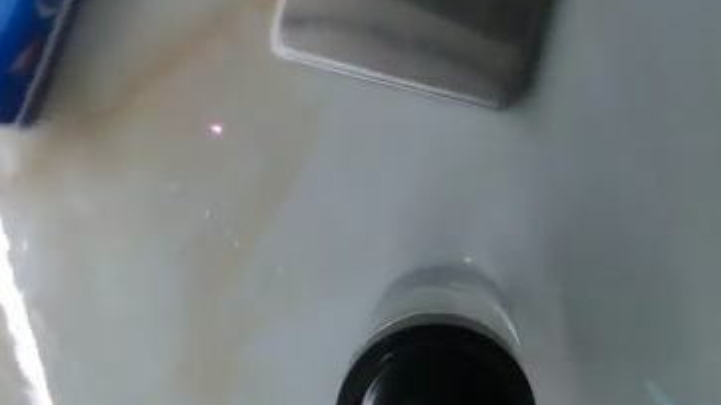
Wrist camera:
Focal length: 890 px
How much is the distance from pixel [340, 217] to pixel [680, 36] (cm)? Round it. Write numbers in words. Sixteen centimetres.
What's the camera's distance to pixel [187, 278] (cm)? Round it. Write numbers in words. Forty centimetres.
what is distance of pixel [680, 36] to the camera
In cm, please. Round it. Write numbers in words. Thirty-seven centimetres.
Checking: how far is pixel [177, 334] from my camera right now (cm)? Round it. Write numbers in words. Forty-one centimetres.
